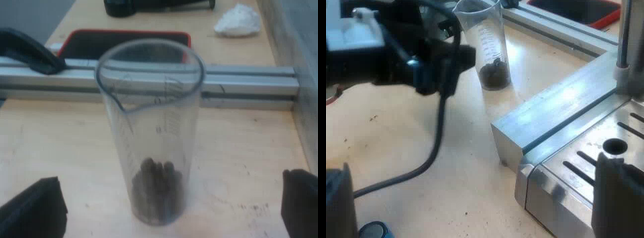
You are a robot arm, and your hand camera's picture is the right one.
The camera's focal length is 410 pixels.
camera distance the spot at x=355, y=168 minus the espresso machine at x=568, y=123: 8.3 cm
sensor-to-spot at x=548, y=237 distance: 34.7 cm
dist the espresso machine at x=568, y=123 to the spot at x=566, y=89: 4.7 cm
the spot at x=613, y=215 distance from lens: 10.0 cm
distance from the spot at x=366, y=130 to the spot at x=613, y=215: 45.1 cm
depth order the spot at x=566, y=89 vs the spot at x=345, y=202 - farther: The spot at x=566, y=89
